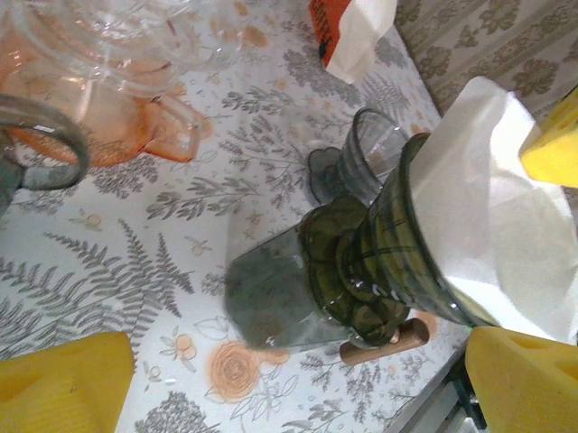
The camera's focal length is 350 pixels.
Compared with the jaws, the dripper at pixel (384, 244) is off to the right.
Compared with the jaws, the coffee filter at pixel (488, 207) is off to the right.
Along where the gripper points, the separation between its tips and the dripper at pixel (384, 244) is 7 cm.
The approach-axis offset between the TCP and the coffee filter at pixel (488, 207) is 5 cm.
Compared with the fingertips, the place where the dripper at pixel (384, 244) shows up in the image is higher.
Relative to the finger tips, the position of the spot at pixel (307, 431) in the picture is lower.
